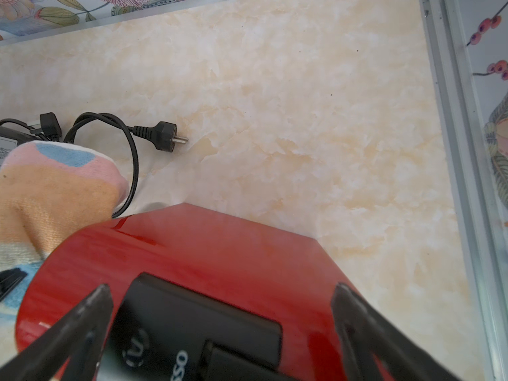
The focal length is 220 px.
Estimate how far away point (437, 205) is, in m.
0.254
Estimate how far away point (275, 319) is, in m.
0.102
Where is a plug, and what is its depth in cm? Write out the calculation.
Position in the image: (160, 134)
Opposite edges: (128, 128), (187, 141)
Size in pixels = sqrt((187 - 128)^2 + (141 - 128)^2) = 60 px
Physical size: about 8.0 cm
Depth = focal length * physical size / size in pixels = 220 * 8.0 / 60 = 29.3 cm
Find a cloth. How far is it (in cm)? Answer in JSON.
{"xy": [55, 189], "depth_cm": 15.8}
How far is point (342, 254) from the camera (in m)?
0.266
